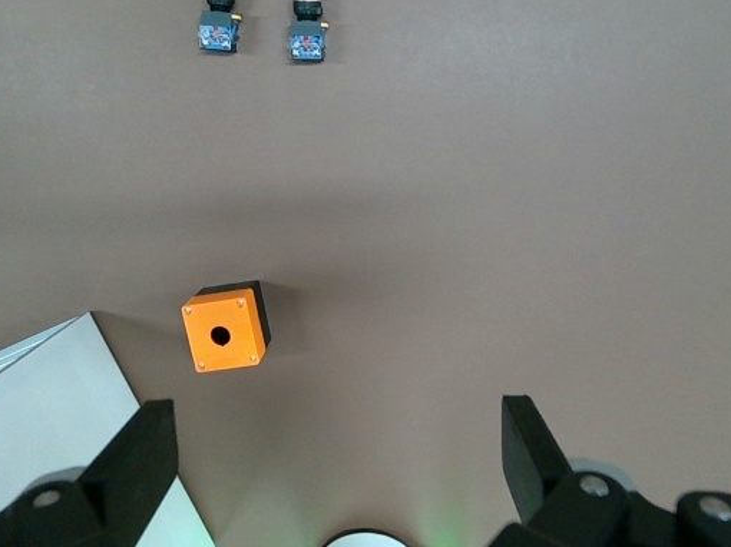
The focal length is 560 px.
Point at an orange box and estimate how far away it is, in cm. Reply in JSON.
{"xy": [224, 317], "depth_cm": 60.0}
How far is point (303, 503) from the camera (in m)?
0.70
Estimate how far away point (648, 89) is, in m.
0.60
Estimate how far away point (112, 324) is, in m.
0.67
